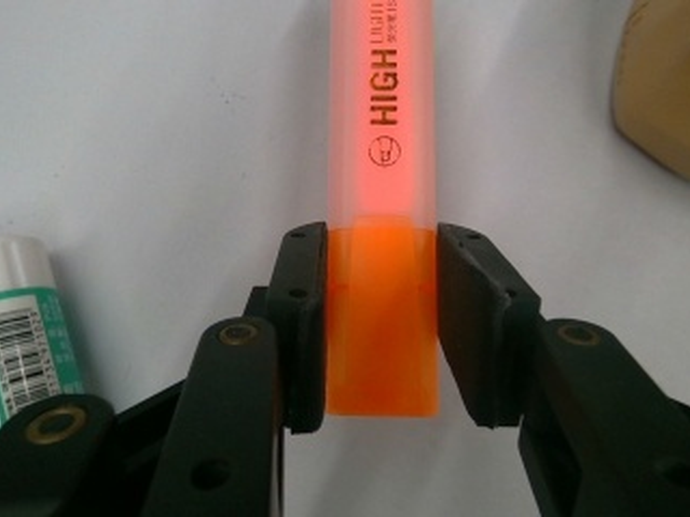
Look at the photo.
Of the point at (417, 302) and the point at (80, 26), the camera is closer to the point at (417, 302).
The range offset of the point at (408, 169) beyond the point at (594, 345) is 2.1 centimeters.
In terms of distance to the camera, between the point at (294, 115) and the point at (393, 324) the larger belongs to the point at (294, 115).
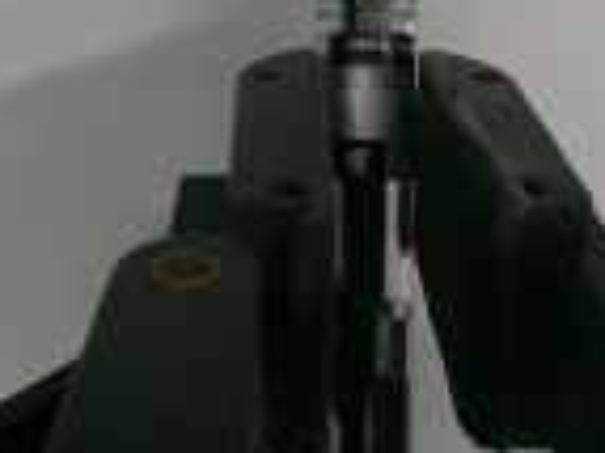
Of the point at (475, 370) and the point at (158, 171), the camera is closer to the point at (475, 370).
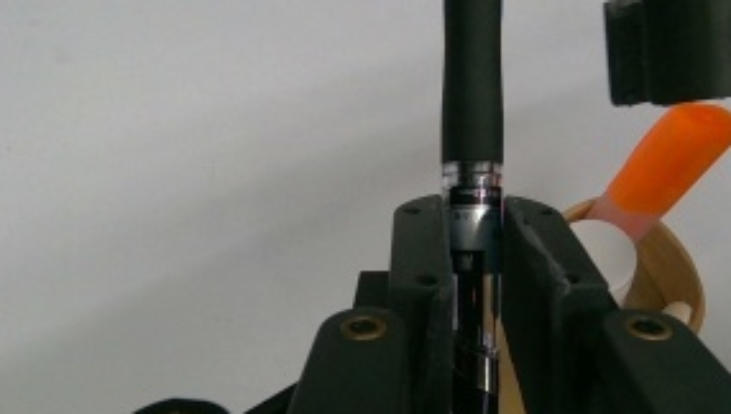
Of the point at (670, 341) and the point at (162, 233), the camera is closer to the point at (670, 341).
